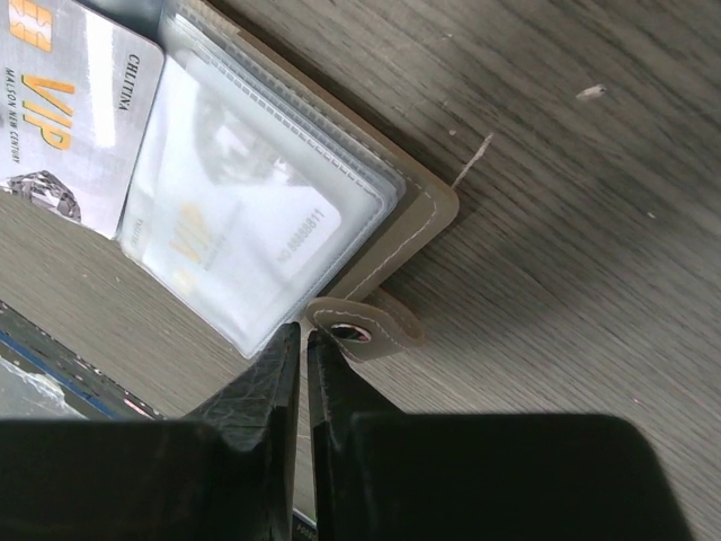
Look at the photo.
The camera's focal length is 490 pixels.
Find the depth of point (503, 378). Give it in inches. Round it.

6

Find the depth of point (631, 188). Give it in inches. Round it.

4

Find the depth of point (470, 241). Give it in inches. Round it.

4

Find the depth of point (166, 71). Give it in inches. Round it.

4

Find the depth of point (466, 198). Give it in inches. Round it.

4

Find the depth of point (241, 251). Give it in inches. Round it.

5

